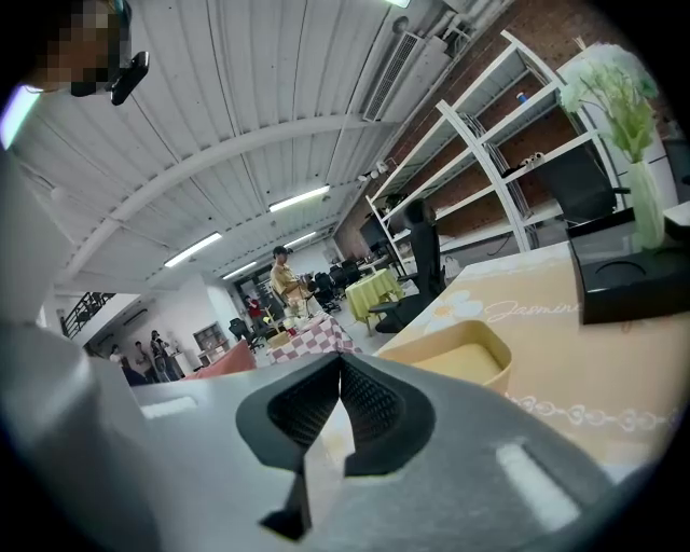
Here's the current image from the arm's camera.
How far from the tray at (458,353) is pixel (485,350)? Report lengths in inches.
1.5 in
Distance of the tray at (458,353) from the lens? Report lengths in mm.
186 mm
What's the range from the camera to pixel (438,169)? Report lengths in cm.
200.8 cm
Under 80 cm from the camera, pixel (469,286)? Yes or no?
yes
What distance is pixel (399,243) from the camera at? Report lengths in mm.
3025 mm
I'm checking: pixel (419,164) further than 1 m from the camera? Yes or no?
yes
